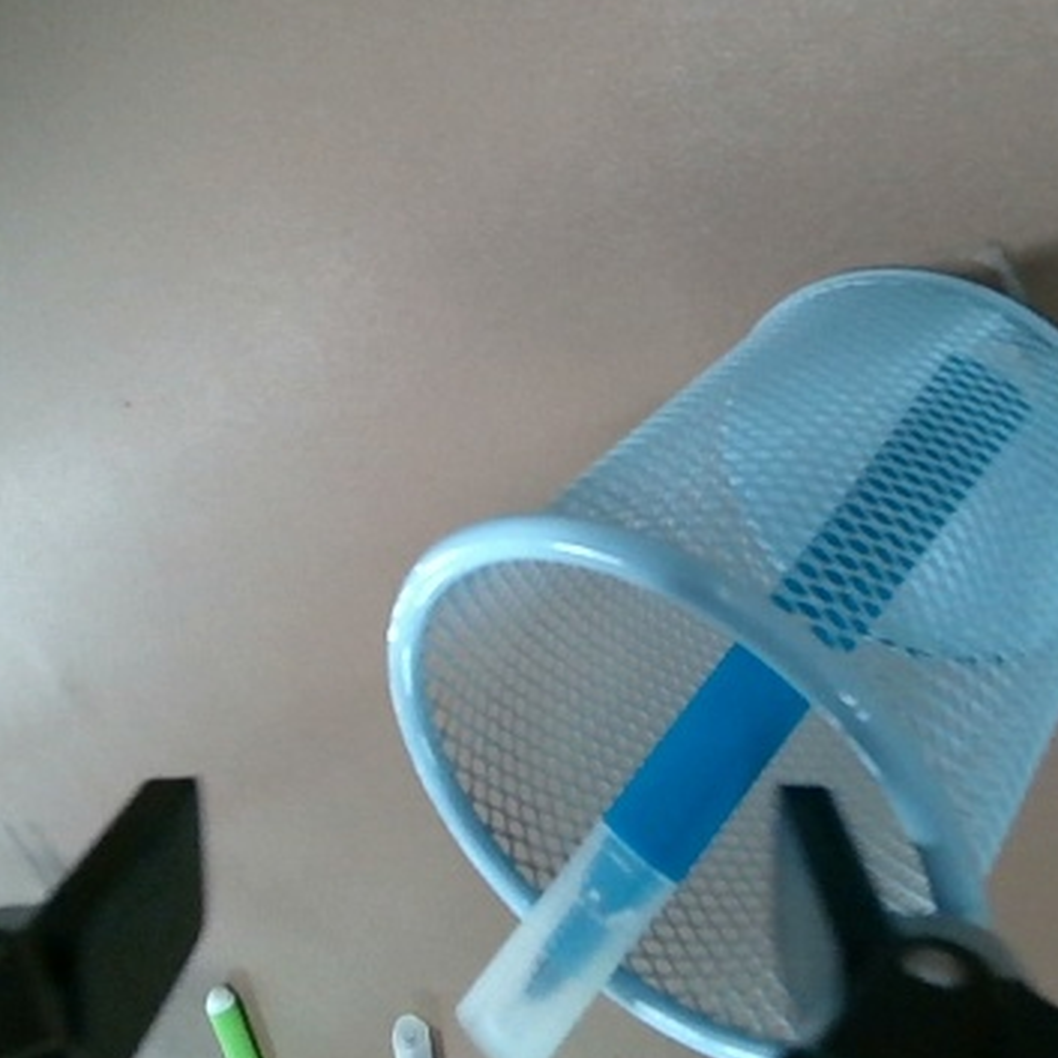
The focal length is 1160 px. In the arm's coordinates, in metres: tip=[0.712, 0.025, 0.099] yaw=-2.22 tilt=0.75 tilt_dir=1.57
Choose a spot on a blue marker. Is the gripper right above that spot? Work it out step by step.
Blue marker: pixel (738, 735)
Where the gripper would land: (820, 488)
Gap right in the picture ≈ 0.023 m, after correcting for the viewing angle (in raw pixels, the point is left of the landing spot)
Gap up in the picture ≈ 0.010 m, after correcting for the viewing angle (in raw pixels, the point is below the landing spot)
Picture right, in the arm's axes = (cos(yaw), sin(yaw)) = (cos(-2.22), sin(-2.22)) = (-0.605, -0.797)
Picture up, in the arm's axes = (-sin(yaw), cos(yaw)) = (0.797, -0.605)
Move = gap right × picture right + gap up × picture up = 0.023 × (-0.605, -0.797) + 0.010 × (0.797, -0.605) = (-0.006, -0.024) m
Goal = tip + move = (0.712, 0.025) + (-0.006, -0.024) = (0.706, 0.001) m
Distance to move = √((-0.006)² + (-0.024)²) = 0.025 m
Lined up (within 0.02 m)? 0.025 ≥ 0.02, so no
